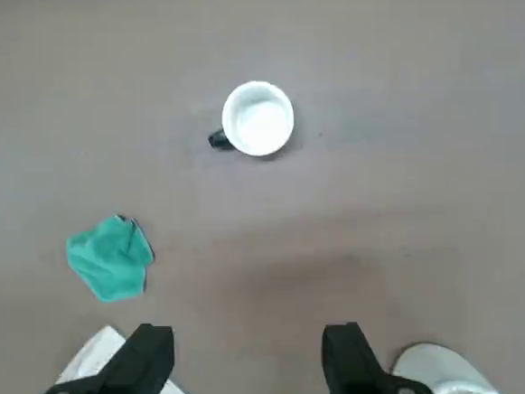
What does the cloth @ (110, 255) measure across?

12.2 cm.

Work out how far the cloth @ (110, 255) is from the camera's viewpoint.

55.3 cm.

